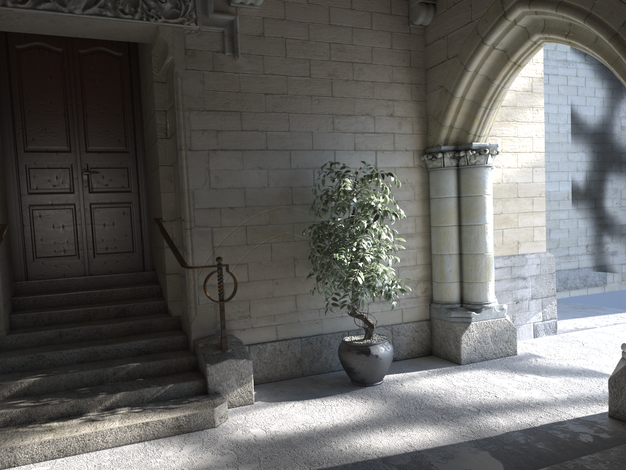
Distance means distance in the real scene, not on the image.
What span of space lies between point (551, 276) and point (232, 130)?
3.26m

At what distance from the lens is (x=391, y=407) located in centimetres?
340

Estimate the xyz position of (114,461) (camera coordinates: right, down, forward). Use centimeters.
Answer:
(-103, 104, 280)

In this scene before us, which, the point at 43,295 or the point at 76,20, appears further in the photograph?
the point at 43,295

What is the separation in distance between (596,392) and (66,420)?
129 inches

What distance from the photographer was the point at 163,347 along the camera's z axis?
385 centimetres

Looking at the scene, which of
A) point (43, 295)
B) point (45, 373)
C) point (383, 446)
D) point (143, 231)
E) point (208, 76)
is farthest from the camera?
point (143, 231)

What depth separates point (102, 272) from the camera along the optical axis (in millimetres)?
4663

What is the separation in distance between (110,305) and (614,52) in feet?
12.5

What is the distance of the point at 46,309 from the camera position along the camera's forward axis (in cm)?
413

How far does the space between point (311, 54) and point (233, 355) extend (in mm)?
2280

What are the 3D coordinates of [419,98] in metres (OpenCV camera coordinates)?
(0.87, -1.33, 4.46)

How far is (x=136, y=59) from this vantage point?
15.3 ft

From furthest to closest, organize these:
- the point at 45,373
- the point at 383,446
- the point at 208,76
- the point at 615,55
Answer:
the point at 208,76, the point at 45,373, the point at 615,55, the point at 383,446

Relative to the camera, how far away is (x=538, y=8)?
3.37 metres

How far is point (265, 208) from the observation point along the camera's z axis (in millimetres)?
3975

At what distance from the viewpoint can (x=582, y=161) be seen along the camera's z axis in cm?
532

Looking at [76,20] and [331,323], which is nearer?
[76,20]

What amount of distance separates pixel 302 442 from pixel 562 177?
21.1 ft

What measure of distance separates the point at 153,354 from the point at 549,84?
260 inches

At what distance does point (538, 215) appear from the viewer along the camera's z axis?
504 centimetres

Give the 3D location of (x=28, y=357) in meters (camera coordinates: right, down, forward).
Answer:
(-1.85, 0.63, 3.51)

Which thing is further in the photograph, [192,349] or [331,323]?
[331,323]
